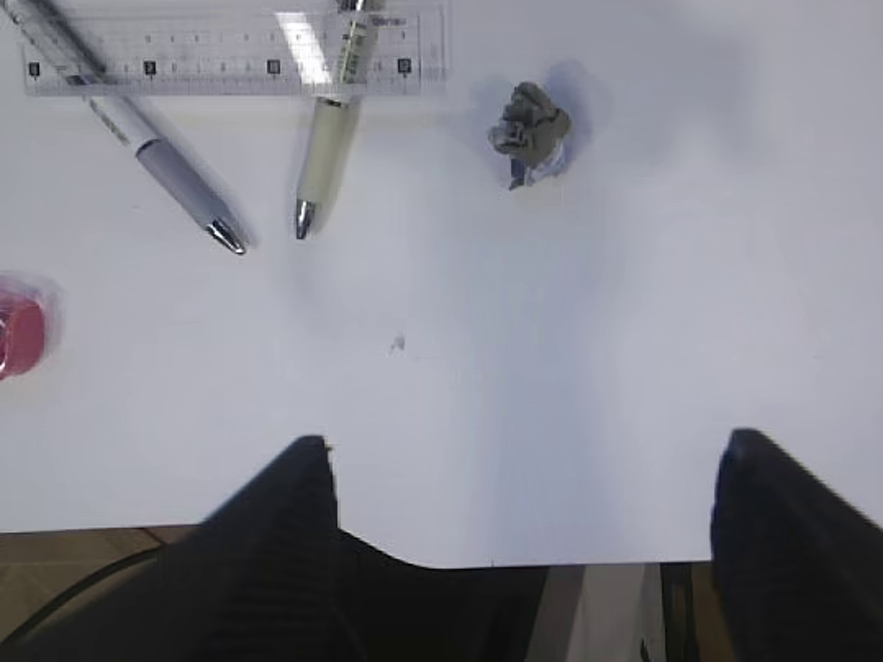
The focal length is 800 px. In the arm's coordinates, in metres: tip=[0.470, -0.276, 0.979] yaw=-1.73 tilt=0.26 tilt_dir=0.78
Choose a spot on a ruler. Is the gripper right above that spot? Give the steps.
Ruler: pixel (194, 51)
Spot straight below the gripper: (614, 219)
Offset right in the image ≈ -0.161 m
Offset up in the image ≈ 0.059 m
Image right, in the arm's axes = (cos(yaw), sin(yaw)) = (cos(-1.73), sin(-1.73)) = (-0.159, -0.987)
Image up, in the arm's axes = (-sin(yaw), cos(yaw)) = (0.987, -0.159)
Move = offset right × image right + offset up × image up = -0.161 × (-0.159, -0.987) + 0.059 × (0.987, -0.159) = (0.084, 0.150) m
New position = tip + move = (0.470, -0.276) + (0.084, 0.150) = (0.554, -0.126) m
Distance to move = √(0.084² + 0.150²) = 0.172 m
Lined up (within 0.02 m)? 0.172 ≥ 0.02, so no
